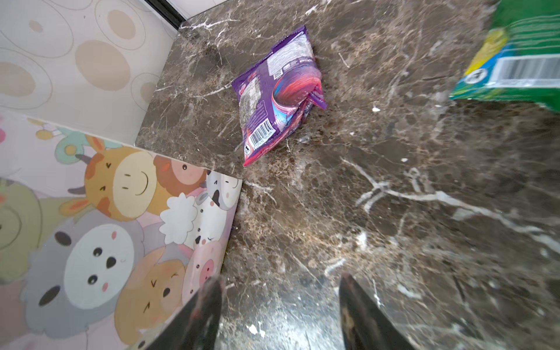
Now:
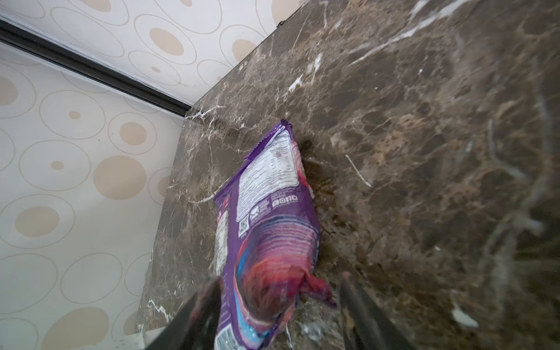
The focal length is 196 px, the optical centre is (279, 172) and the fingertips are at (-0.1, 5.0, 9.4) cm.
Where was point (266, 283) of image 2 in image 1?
[295, 90]
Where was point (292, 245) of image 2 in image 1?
[312, 74]
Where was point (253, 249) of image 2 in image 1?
[285, 81]
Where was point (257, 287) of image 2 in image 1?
[289, 93]
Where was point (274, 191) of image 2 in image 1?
[300, 57]
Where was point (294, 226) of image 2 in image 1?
[313, 68]
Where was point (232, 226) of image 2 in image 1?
[266, 79]
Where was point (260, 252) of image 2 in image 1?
[291, 80]
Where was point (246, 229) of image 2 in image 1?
[280, 75]
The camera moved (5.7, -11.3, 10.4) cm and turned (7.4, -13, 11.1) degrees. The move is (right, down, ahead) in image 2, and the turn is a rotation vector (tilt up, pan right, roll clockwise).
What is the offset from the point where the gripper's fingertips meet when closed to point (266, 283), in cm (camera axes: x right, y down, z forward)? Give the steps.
Same point in image 1: (295, 90)
Lens distortion: small, but non-square pixels can throw off triangulation
Estimated depth ≈ 10.0 cm
Right of the camera ≈ -0.7 cm
Down from the camera ≈ 5.3 cm
Offset = (right, down, depth) − fingertips = (-0.7, 5.3, 10.0) − (-0.1, 5.0, 9.4) = (-0.6, 0.3, 0.6) cm
Between the fingers? yes
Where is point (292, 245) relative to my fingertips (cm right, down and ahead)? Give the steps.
Same point in image 1: (312, 74)
Lens distortion: small, but non-square pixels can throw off triangulation
Estimated depth ≈ 9.8 cm
Right of the camera ≈ 0.6 cm
Down from the camera ≈ 3.4 cm
Offset = (right, down, depth) − fingertips = (0.6, 3.4, 9.8) − (-0.1, 5.0, 9.4) = (0.7, -1.6, 0.4) cm
Between the fingers? maybe
